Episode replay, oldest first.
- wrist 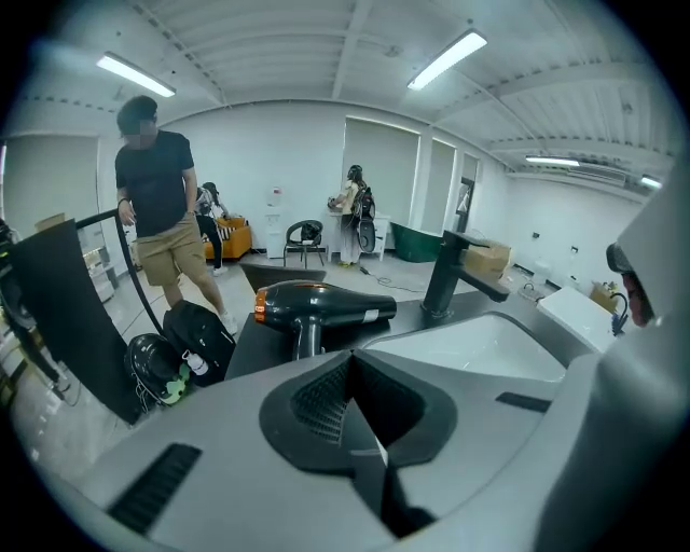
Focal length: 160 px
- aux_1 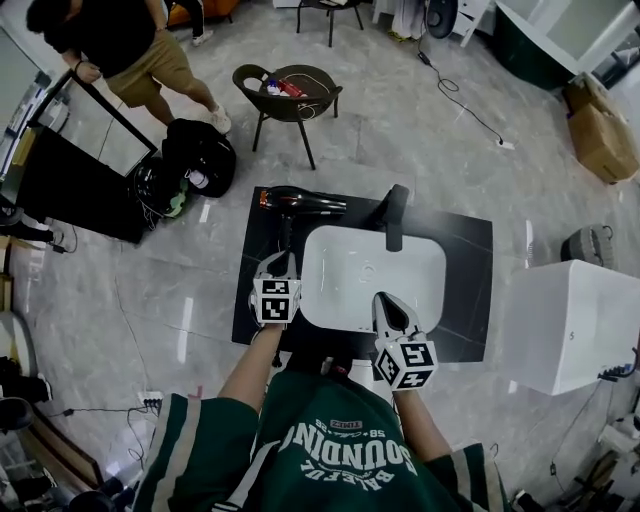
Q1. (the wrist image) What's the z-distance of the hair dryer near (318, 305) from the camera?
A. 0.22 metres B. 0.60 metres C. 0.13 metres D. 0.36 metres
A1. A

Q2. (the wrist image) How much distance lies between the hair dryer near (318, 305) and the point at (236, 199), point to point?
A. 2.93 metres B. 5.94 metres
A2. A

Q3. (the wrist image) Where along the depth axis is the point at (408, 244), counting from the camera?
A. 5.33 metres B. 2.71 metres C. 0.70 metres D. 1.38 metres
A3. B

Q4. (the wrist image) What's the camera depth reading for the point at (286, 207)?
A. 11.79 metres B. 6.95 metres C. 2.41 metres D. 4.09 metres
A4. C

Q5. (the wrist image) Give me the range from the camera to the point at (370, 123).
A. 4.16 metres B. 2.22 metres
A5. B

